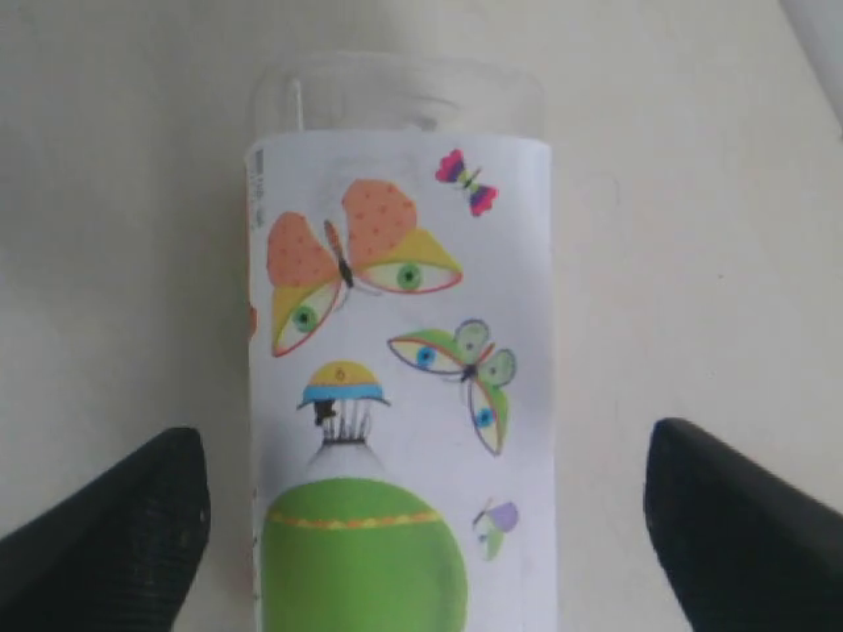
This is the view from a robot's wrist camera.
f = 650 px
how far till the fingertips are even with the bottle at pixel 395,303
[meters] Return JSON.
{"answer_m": 0.005}
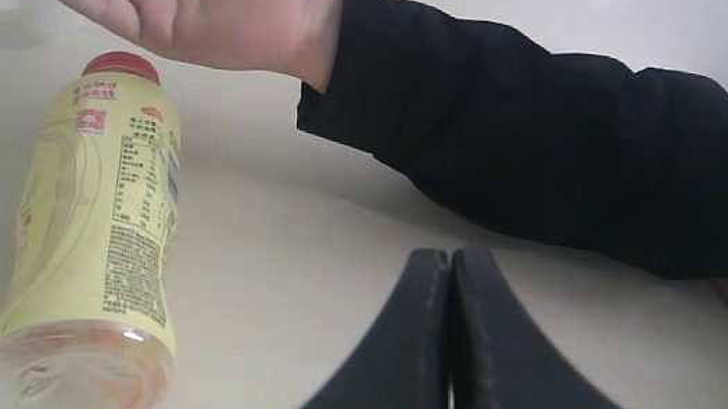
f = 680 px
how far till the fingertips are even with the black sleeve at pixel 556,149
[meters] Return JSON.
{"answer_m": 0.249}
